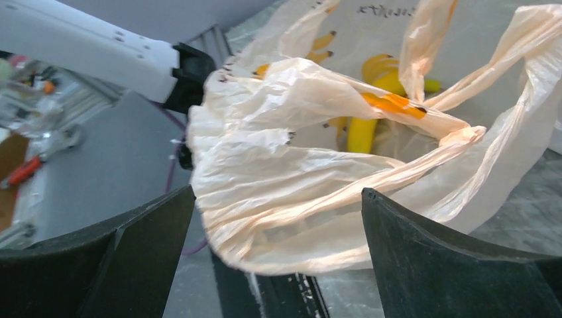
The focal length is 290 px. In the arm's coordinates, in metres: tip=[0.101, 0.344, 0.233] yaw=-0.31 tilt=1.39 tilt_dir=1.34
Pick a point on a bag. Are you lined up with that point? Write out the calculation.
Bag: at (278, 185)
Where the gripper would land, going straight down: (297, 212)
Gap right in the image ≈ -0.013 m
Gap up in the image ≈ 0.020 m
Image right, in the arm's axes = (cos(yaw), sin(yaw)) = (cos(-0.31), sin(-0.31)) = (0.952, -0.305)
Image up, in the arm's axes = (-sin(yaw), cos(yaw)) = (0.305, 0.952)
Move = gap right × image right + gap up × image up = -0.013 × (0.952, -0.305) + 0.020 × (0.305, 0.952) = (-0.006, 0.023) m
Target = tip + move = (0.101, 0.344) + (-0.006, 0.023) = (0.095, 0.367) m
Distance to move = √((-0.006)² + 0.023²) = 0.024 m
Lined up (within 0.02 m)? 0.024 ≥ 0.02, so no
